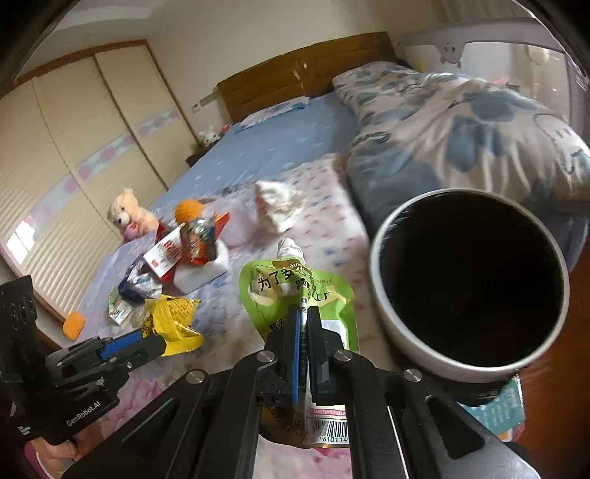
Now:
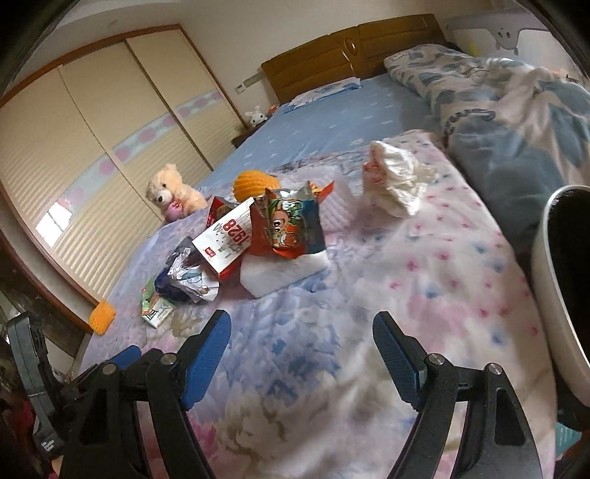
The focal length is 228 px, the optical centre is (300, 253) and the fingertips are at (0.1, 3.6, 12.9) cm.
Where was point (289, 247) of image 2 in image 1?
[201, 258]
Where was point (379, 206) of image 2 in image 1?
[265, 226]
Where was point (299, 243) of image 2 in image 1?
[206, 255]
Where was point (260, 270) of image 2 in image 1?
[185, 274]
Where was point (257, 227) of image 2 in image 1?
[183, 246]
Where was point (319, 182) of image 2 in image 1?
[221, 213]
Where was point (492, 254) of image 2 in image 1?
[337, 255]
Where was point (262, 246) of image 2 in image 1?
[186, 258]
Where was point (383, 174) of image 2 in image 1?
[264, 204]
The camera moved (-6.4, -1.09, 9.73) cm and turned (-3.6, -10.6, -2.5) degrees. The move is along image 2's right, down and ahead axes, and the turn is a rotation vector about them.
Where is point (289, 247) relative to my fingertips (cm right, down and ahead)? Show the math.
Match in image 1: (201, 258)
Lens distortion: too large to triangulate
Depth ≈ 18.8 cm
Right of the camera = (x − centre x) × depth ÷ focal length = (289 − 300) × 18.8 ÷ 228 = -0.9 cm
Down from the camera = (y − centre y) × depth ÷ focal length = (247 − 253) × 18.8 ÷ 228 = -0.5 cm
From the fingertips = (right, down, depth) − fingertips = (-0.9, -0.5, 18.8) − (0.1, 3.6, 12.9) = (-1.0, -4.1, 5.9) cm
If I closed now, would that point be between the fingertips? no
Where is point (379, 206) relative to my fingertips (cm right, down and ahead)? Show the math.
Match in image 1: (265, 226)
Lens distortion: too large to triangulate
Depth ≈ 20.3 cm
Right of the camera ≈ 7.6 cm
Down from the camera ≈ -4.5 cm
From the fingertips = (right, down, depth) − fingertips = (7.6, -4.5, 20.3) − (0.1, 3.6, 12.9) = (7.5, -8.1, 7.4) cm
If I closed now, would that point be between the fingertips? no
